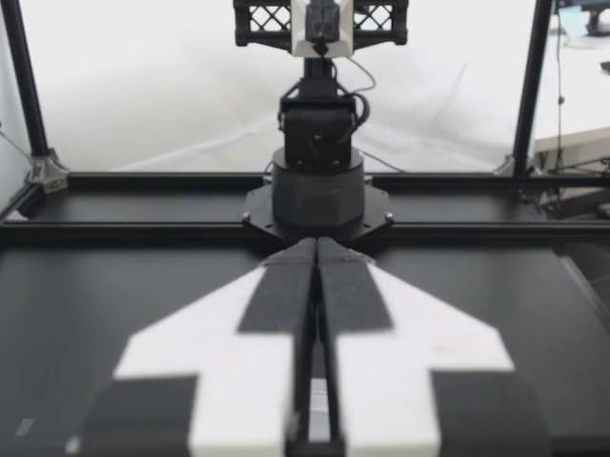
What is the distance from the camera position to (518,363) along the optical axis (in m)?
0.580

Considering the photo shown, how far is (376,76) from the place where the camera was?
1.046 meters

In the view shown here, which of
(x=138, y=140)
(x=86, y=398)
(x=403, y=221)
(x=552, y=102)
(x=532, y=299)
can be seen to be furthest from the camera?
(x=552, y=102)

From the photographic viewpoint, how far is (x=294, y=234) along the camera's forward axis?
0.753 m

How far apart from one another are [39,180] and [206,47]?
34.3cm

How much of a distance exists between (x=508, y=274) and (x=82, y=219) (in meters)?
0.569

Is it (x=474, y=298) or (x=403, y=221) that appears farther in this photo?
(x=403, y=221)

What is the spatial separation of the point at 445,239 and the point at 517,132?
251 mm

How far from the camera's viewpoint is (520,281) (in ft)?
2.305

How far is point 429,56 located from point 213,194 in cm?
42.5

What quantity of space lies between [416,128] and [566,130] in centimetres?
28.9

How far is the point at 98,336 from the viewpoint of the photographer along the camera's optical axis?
613 mm

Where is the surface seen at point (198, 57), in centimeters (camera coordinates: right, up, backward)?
(-21.0, 28.2, -102.0)

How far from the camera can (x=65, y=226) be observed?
79.1 cm

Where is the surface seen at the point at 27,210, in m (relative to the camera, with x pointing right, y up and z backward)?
(-0.418, 0.020, -0.856)

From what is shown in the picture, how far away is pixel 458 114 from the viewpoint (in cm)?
104.6

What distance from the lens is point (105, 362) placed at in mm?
579

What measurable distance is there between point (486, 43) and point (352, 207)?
0.408 metres

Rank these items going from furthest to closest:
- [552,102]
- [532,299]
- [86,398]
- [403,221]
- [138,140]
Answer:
[552,102] > [138,140] > [403,221] > [532,299] > [86,398]

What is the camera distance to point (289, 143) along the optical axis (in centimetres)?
71.1

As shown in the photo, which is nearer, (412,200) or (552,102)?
(412,200)

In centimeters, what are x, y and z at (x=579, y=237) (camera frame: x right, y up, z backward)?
(33.5, -1.6, -79.6)

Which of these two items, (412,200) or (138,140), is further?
(138,140)
